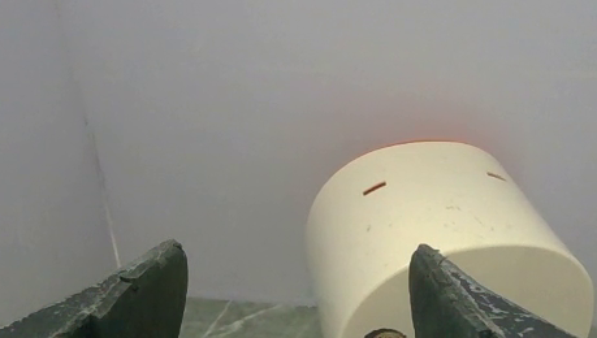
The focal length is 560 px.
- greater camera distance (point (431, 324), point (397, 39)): Point (397, 39).
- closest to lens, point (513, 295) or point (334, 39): Point (513, 295).
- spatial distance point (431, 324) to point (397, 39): 463 mm.
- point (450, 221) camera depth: 434 mm.
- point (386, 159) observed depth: 529 mm.
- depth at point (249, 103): 607 mm.
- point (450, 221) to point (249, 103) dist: 268 mm.
